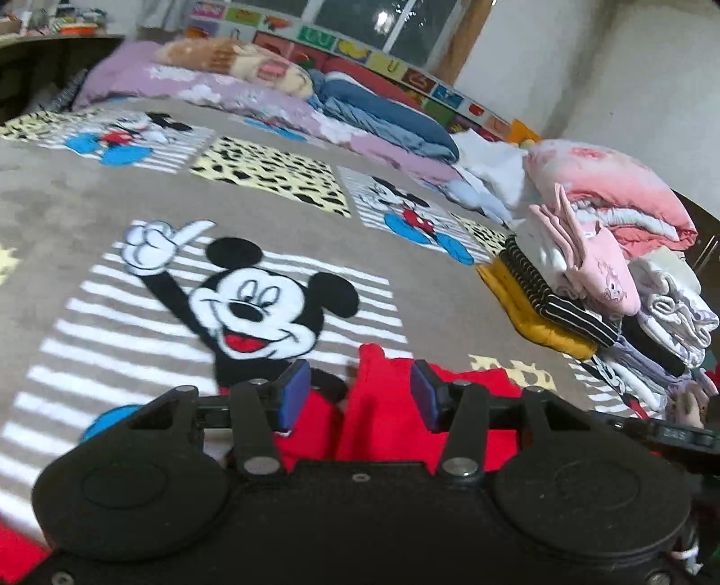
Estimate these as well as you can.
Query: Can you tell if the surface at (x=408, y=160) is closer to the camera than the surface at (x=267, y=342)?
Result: no
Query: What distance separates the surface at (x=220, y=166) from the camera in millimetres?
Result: about 476 millimeters
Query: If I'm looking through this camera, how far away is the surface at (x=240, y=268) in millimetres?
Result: about 296 millimeters
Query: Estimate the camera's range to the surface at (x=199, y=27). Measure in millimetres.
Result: about 954 millimeters
